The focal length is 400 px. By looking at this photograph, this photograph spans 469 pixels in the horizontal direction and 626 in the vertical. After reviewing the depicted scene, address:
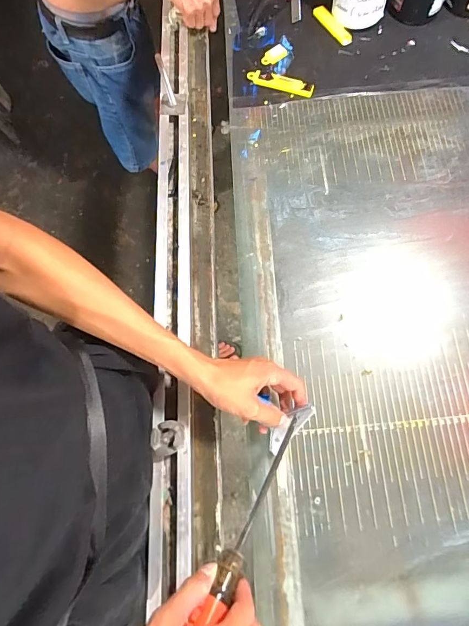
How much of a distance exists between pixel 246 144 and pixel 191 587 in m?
0.604

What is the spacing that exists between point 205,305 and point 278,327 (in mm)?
115

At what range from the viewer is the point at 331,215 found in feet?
2.073

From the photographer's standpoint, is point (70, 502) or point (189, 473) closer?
point (70, 502)

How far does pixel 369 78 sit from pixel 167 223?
484 mm

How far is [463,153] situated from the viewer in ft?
2.096

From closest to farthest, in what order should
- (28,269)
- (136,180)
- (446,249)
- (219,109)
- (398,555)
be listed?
(28,269) < (398,555) < (446,249) < (136,180) < (219,109)

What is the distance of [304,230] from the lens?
2.063ft

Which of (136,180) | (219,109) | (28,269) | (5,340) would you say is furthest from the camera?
(219,109)

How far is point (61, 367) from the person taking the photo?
0.381 metres

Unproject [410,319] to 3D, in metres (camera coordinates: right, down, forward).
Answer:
(0.270, 0.006, 0.591)

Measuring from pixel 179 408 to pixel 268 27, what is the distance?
28.88 inches

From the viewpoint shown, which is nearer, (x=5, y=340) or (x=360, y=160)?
(x=5, y=340)

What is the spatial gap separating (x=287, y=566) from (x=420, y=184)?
0.587m

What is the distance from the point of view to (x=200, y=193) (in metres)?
0.655

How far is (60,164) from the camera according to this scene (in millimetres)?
1590

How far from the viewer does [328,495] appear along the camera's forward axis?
1.827ft

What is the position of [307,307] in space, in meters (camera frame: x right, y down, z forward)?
(0.113, -0.014, 0.605)

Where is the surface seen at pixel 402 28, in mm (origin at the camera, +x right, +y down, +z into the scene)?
(356, -602, 718)

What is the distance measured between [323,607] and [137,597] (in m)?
0.220

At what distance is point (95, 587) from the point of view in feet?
1.451

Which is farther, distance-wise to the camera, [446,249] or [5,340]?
[446,249]

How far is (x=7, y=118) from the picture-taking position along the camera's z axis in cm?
154.2
